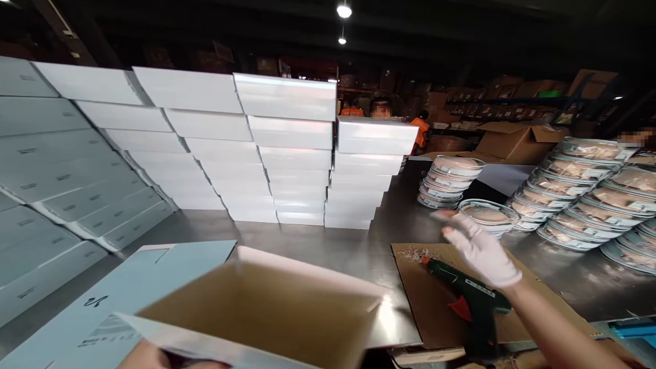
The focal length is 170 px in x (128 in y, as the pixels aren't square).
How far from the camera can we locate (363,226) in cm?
51.3

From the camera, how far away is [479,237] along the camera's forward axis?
0.207 m

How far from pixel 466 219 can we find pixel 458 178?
1.334 feet

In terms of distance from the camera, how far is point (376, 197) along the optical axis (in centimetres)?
41.7

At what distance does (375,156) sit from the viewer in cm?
32.7

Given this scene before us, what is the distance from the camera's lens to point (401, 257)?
1.321ft

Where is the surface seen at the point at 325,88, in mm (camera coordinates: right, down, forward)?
(0, -186, 265)

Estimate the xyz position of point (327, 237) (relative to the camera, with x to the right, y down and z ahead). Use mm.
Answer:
(2, 226, 558)

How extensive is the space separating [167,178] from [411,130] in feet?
2.183

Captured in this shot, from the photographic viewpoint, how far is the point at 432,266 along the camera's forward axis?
35.2 centimetres

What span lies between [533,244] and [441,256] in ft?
1.421

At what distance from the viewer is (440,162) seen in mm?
543

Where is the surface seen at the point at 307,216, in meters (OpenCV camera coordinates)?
(-0.057, 0.127, 0.541)

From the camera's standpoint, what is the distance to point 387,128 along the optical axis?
0.286 meters

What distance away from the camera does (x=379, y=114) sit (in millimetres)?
1266
